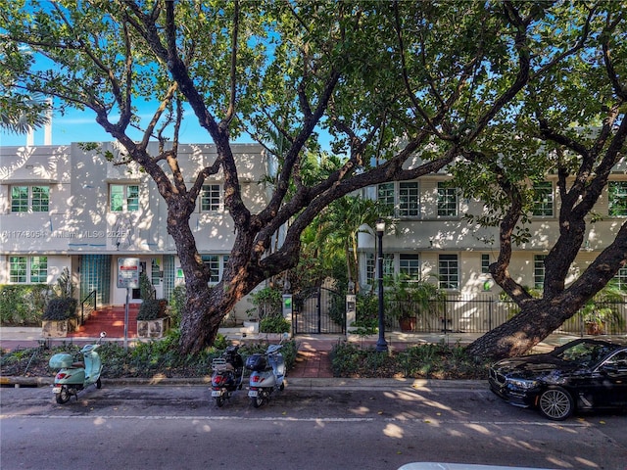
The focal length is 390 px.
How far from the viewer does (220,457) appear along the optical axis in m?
5.39

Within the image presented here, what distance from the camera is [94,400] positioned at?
25.8 feet

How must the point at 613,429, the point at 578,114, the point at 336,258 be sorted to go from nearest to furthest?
the point at 613,429 → the point at 578,114 → the point at 336,258

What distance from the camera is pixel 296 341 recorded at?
12.8 metres

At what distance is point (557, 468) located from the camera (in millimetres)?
5098

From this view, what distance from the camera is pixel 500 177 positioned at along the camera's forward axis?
34.0ft

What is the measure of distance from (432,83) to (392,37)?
1.31 m

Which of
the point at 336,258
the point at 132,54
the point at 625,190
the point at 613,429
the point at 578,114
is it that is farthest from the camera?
the point at 336,258

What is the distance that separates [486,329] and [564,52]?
9.68 m

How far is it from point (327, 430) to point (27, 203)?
1621cm

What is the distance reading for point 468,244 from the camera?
14750mm

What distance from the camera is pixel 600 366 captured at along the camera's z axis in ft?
22.8

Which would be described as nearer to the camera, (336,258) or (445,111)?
(445,111)

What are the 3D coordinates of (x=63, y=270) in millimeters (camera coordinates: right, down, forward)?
(-10202, 1457, 15727)

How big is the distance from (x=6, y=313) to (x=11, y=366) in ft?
22.1

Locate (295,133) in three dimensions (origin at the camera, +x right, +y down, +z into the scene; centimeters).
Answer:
(-60, -333, 1268)

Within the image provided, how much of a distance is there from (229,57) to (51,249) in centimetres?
1089

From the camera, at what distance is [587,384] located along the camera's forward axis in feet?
22.4

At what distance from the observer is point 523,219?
35.4 feet

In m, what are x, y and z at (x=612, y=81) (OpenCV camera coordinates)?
(6.70, -3.43, 8.64)

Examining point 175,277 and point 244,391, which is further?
point 175,277

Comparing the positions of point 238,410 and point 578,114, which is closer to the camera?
point 238,410

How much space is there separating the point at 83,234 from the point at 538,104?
54.3 feet
